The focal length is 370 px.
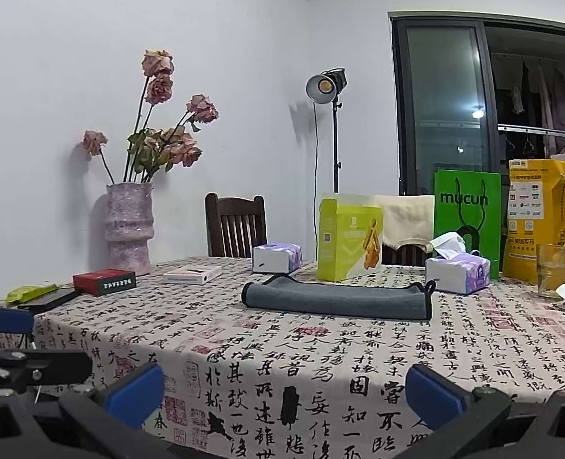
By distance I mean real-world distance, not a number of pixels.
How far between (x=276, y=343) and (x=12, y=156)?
28.31 inches

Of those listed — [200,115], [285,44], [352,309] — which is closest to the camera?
[352,309]

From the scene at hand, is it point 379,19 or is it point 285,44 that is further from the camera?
point 379,19

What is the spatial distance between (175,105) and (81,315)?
0.894 m

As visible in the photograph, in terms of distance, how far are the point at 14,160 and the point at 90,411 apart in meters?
0.847

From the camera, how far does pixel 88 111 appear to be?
86.5 cm

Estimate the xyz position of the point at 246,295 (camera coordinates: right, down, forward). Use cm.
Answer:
(-5.7, 10.5, 58.3)

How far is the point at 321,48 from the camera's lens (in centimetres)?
242.1

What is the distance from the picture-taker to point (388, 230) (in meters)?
1.748

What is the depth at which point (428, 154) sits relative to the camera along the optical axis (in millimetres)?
2359

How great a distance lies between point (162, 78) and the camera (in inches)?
30.61

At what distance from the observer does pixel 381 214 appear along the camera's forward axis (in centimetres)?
94.3

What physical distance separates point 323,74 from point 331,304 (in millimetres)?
1866

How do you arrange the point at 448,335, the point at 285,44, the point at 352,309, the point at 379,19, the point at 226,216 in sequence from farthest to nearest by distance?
the point at 379,19
the point at 285,44
the point at 226,216
the point at 352,309
the point at 448,335

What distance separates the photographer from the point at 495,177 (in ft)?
2.710

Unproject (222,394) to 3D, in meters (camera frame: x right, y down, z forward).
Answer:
(-0.066, 0.176, 0.368)

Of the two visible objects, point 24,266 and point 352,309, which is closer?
point 352,309

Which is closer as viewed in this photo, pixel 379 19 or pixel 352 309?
pixel 352 309

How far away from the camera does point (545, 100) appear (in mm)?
2752

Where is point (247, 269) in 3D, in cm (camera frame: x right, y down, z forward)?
(-9.5, 10.8, 100.5)

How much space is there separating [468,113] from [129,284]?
235.1 centimetres

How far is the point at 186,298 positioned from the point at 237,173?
104.4cm

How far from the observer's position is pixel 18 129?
0.670 meters
